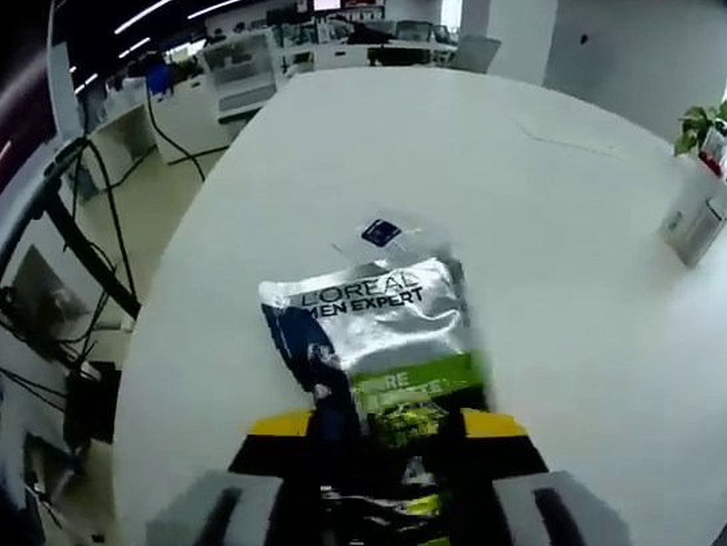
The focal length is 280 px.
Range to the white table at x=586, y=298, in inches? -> I'd estimate 6 inches.
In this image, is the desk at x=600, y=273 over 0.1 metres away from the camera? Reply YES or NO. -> YES
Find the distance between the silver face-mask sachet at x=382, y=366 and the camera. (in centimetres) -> The depth is 12 centimetres.
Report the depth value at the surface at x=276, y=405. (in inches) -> Depth: 5 inches.
